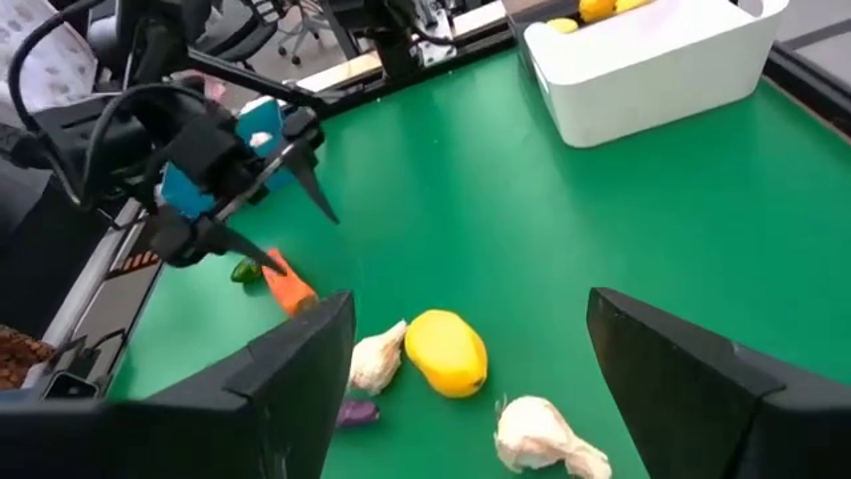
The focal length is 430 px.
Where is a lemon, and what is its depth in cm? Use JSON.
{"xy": [444, 346], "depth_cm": 29.6}
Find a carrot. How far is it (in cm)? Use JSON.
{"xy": [294, 293], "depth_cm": 40.7}
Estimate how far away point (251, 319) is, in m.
0.449
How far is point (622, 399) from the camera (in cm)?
9.0
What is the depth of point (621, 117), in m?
0.406
